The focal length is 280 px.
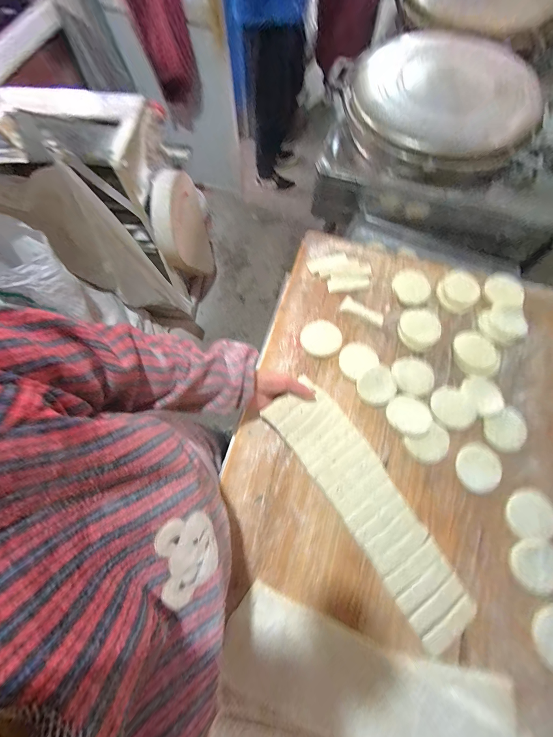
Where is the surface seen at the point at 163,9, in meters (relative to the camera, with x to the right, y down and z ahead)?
(-0.436, -1.388, 1.096)

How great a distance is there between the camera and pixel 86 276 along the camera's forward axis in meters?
1.109

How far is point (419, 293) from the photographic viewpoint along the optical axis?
608mm

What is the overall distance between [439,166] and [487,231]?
284 mm

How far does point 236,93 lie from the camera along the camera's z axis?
148.8cm

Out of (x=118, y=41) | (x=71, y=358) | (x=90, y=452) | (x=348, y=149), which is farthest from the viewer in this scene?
(x=118, y=41)

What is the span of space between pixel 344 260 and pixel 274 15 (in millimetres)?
1456

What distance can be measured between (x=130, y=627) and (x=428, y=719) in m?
0.510

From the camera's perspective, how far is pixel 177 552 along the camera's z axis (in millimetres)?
242

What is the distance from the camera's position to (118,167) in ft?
2.847

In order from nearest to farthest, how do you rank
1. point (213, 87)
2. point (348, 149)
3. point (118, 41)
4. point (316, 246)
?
point (316, 246) → point (348, 149) → point (118, 41) → point (213, 87)

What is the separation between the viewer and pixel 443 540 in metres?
0.468

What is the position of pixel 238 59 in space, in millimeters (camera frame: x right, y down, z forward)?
(-182, -1463, 1342)

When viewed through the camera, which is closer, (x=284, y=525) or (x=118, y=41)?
(x=284, y=525)

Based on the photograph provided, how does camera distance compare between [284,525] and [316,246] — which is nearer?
[284,525]

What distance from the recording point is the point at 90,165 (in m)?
0.840

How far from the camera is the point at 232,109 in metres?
1.558

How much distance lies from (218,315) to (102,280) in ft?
1.946

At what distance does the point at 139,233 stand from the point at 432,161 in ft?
3.488

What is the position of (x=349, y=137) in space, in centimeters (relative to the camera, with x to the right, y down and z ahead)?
(26.8, -84.7, 103.9)

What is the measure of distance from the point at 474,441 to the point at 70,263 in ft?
4.405

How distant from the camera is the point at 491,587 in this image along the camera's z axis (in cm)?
45.5

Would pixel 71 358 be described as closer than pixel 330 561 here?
Yes
